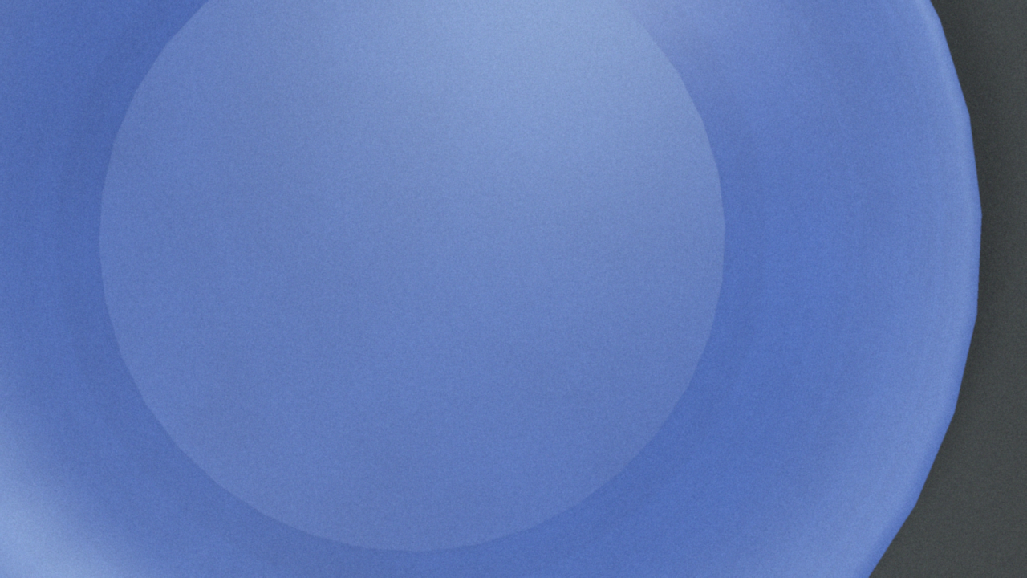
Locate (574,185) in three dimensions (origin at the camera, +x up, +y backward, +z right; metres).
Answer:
(0.019, -0.354, 0.011)

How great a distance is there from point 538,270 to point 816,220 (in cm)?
5.2

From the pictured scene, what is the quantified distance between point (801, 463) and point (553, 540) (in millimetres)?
48

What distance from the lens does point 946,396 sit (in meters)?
0.338

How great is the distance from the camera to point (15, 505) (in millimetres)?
342

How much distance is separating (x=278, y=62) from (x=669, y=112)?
2.90 inches

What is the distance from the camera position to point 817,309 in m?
0.347

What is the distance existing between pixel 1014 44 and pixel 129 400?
17.9 centimetres

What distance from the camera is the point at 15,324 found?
1.140 ft

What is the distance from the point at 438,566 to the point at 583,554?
2.7 cm

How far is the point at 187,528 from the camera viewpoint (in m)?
0.349

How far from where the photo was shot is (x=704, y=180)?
35.4 cm

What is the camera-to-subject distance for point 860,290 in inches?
13.56

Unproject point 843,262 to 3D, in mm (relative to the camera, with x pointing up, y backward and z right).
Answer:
(5, -346, 60)

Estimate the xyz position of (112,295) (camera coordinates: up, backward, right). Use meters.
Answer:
(-0.001, -0.354, -0.075)

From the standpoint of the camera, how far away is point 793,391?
0.347 metres

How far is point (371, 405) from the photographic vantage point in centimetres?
35.3

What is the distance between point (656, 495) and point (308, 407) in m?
0.067
